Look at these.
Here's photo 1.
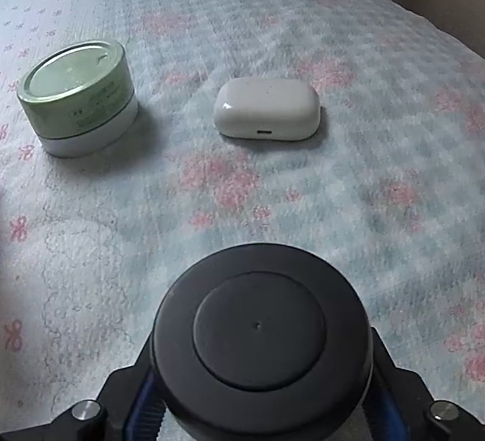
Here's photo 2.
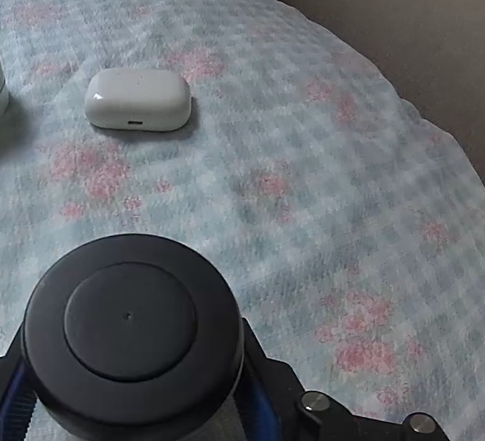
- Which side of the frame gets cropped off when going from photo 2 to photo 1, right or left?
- Right.
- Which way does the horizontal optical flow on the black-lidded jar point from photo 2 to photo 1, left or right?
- Right.
